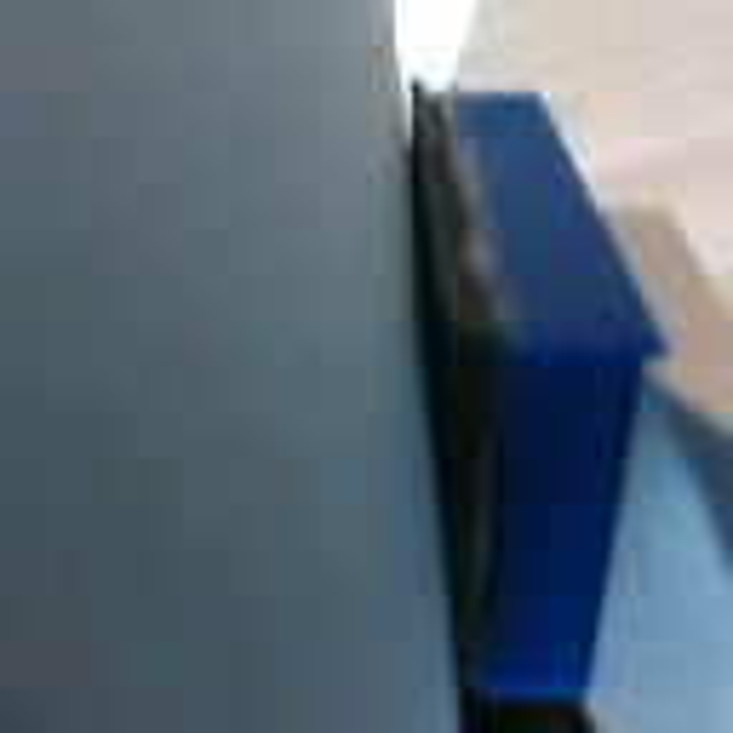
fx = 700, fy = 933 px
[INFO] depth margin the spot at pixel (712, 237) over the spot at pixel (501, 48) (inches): 3.0
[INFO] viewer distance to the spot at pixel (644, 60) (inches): 11.9
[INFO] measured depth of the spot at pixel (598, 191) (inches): 13.3
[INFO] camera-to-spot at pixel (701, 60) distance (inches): 12.1
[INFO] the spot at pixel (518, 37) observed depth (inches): 11.4
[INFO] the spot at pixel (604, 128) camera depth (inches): 12.6
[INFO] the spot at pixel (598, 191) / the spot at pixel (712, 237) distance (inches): 2.9
